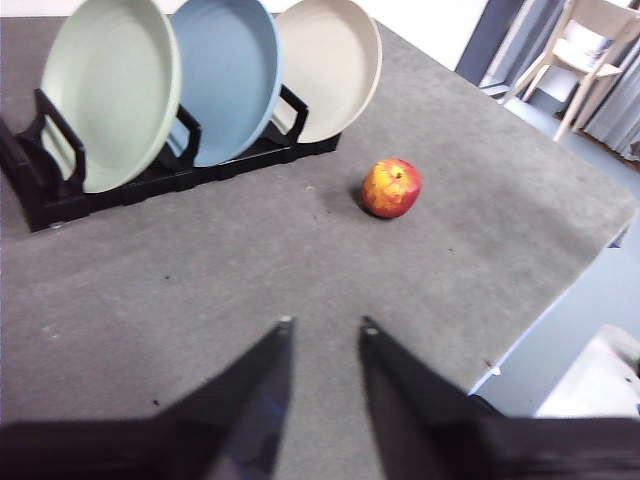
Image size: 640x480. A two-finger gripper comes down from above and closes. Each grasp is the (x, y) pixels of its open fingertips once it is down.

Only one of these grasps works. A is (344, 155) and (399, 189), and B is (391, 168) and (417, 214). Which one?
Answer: B

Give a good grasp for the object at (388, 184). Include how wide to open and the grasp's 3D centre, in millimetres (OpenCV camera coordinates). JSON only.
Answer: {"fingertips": [[359, 174], [421, 204]], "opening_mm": 86, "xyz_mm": [79, -65, 571]}

